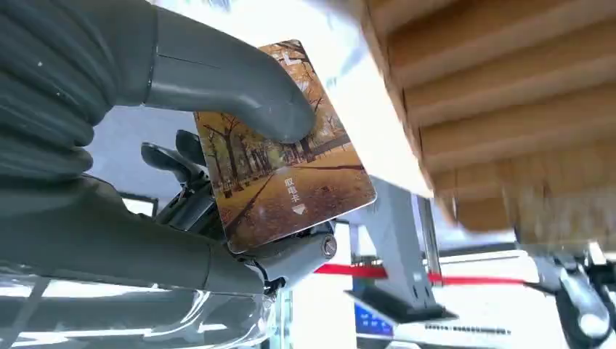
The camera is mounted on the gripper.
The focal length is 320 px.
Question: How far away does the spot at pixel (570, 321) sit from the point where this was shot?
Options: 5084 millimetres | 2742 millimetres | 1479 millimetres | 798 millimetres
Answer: 1479 millimetres

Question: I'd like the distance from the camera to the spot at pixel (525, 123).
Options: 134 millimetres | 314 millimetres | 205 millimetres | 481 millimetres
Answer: 134 millimetres

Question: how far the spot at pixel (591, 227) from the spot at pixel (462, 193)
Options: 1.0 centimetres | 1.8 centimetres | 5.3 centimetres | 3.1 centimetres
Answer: 5.3 centimetres

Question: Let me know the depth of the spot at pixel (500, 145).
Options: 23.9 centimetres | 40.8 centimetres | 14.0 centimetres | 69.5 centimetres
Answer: 14.0 centimetres

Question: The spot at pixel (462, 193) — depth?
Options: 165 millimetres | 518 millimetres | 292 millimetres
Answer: 165 millimetres

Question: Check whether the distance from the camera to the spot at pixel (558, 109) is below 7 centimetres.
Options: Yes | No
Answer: No

